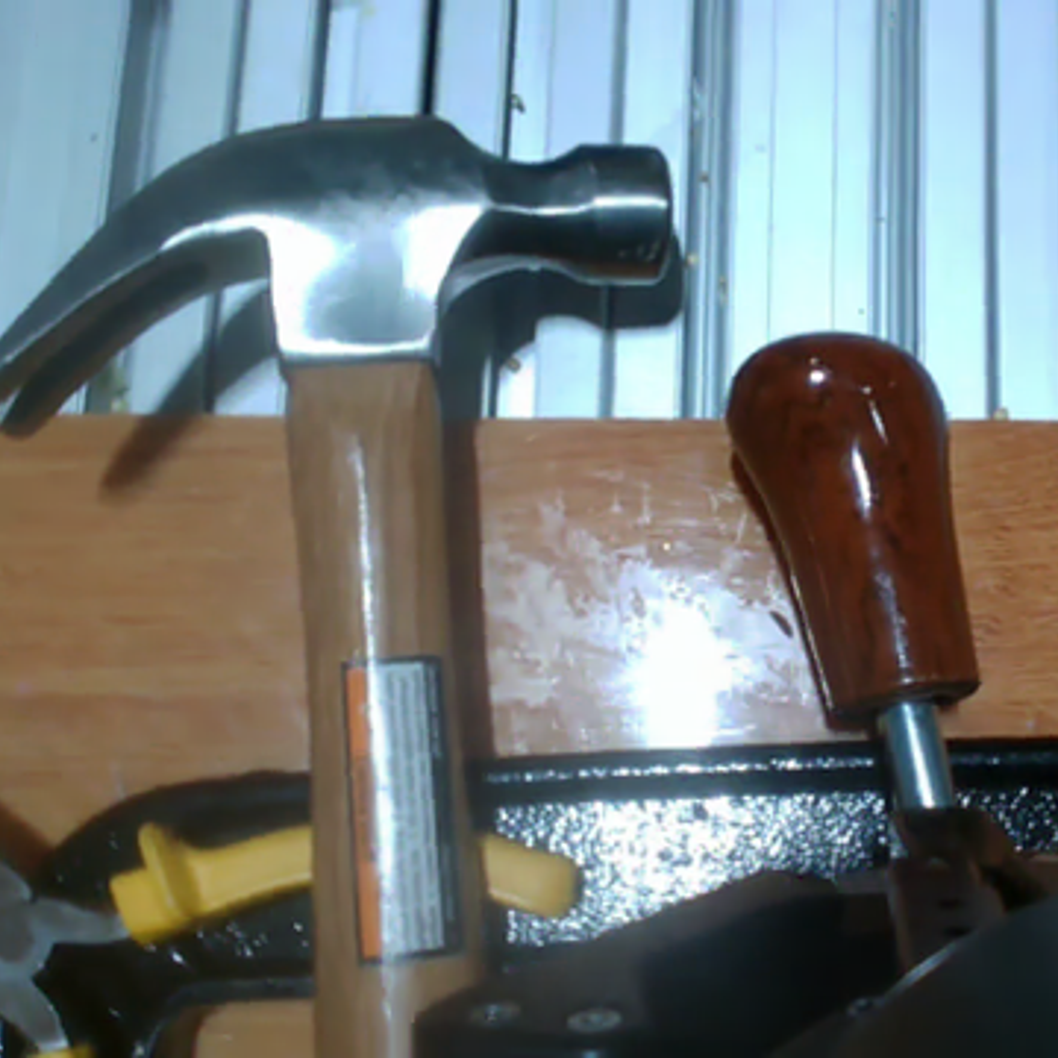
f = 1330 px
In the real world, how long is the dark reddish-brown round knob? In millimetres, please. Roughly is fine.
71
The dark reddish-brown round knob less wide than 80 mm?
yes
